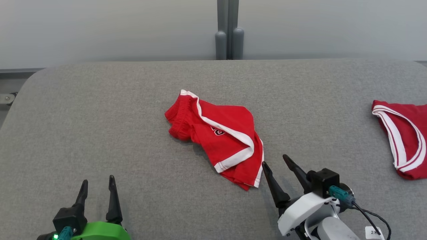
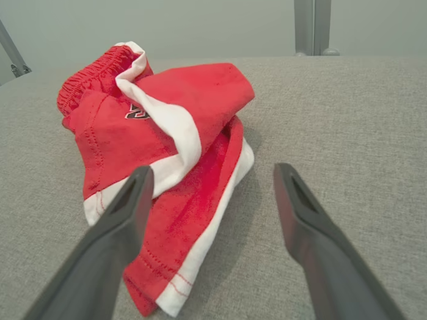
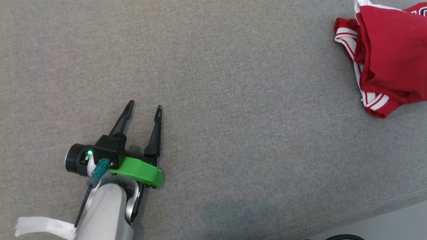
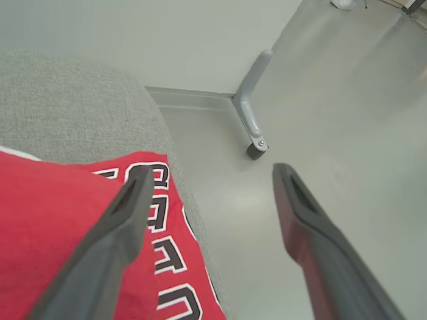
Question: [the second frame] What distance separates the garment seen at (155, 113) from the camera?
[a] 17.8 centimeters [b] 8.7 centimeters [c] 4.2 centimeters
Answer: [a] 17.8 centimeters

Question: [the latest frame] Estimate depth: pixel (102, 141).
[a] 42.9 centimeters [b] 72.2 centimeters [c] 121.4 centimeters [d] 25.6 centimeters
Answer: [d] 25.6 centimeters

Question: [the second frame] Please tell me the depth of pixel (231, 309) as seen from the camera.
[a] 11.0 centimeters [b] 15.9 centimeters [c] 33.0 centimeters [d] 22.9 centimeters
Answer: [b] 15.9 centimeters

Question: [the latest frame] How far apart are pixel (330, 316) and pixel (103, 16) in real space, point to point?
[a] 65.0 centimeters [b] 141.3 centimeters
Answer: [a] 65.0 centimeters

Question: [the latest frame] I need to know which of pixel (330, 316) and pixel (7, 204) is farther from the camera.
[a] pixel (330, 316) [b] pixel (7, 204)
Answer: [b] pixel (7, 204)

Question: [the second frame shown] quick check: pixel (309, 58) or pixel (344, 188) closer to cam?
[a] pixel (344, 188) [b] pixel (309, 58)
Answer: [a] pixel (344, 188)

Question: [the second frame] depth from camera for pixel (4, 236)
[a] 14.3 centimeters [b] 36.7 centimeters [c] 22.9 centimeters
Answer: [c] 22.9 centimeters

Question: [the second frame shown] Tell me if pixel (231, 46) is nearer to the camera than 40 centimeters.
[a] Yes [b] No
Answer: [b] No

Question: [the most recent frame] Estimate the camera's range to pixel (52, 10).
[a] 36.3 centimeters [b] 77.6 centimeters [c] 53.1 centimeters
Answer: [c] 53.1 centimeters

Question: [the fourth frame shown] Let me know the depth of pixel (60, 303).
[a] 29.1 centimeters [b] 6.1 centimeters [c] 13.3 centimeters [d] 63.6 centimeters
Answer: [b] 6.1 centimeters

